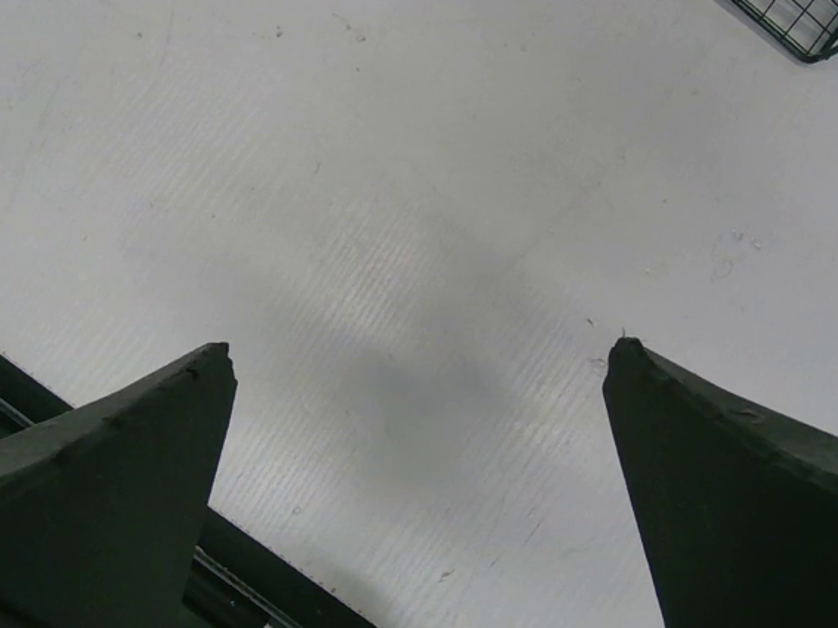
Need to know: does aligning with the black strip at (246, 588) require a leftward move of the jaws? Yes.
distance camera the black strip at (246, 588)
(Unit: inches) Leave out the unit. 12.3
